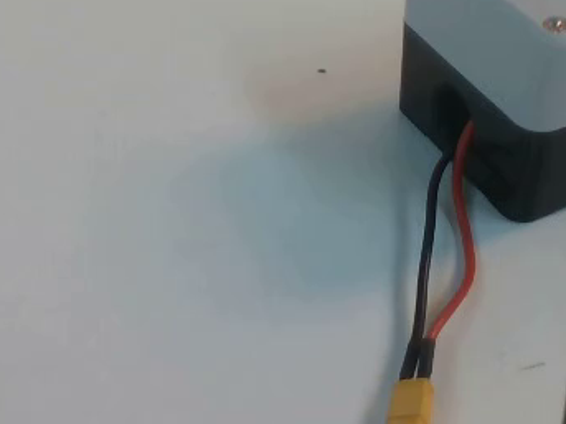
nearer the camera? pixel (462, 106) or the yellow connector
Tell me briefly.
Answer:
the yellow connector
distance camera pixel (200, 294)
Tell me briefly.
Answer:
11.4 inches.
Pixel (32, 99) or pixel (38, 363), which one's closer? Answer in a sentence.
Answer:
Pretty sure it's pixel (38, 363).
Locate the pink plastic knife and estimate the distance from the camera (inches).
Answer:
I can't find the pink plastic knife in this picture.
